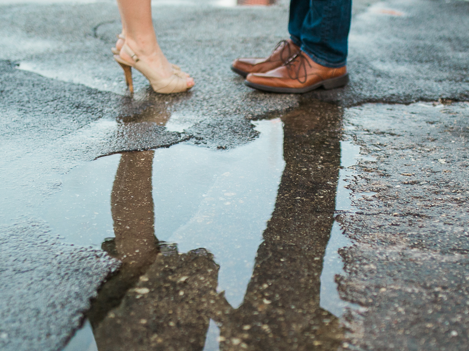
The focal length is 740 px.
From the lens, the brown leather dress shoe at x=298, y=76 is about 2.07 m away.
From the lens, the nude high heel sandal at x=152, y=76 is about 2.02 m away.
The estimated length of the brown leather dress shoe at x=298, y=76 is 0.29 m.
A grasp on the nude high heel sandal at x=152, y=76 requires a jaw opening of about 0.08 m.
